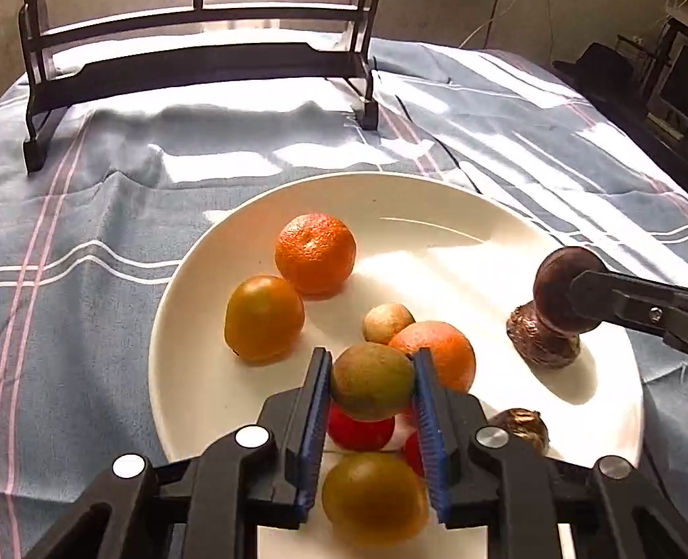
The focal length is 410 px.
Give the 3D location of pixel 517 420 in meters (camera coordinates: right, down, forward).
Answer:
(0.081, 0.068, 0.171)

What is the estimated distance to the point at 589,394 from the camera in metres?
0.198

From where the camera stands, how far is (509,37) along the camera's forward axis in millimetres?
1057

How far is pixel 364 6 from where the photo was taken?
1.152ft

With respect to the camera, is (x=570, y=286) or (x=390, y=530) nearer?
(x=390, y=530)

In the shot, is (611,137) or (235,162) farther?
(611,137)

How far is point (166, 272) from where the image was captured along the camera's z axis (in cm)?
23.5

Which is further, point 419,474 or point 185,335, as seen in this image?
point 185,335

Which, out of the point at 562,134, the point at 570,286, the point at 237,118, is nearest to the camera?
the point at 570,286

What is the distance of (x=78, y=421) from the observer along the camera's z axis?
0.161 metres

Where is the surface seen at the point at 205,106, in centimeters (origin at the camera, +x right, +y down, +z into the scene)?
(-14.7, -17.8, 37.9)

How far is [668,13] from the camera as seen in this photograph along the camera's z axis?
0.873 metres

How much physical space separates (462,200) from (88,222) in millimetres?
259

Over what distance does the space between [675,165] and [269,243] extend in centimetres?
112.2

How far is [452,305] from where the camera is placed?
24.0cm

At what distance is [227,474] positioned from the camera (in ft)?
0.229

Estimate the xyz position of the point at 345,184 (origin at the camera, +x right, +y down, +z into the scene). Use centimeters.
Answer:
(0.1, -6.3, 26.3)

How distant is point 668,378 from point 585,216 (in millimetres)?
187

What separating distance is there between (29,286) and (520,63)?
830 millimetres

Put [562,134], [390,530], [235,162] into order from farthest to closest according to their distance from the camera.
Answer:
[562,134] > [235,162] > [390,530]

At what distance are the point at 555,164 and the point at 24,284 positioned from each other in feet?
1.695

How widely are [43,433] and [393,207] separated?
25.5 centimetres

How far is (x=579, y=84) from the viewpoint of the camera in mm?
1048
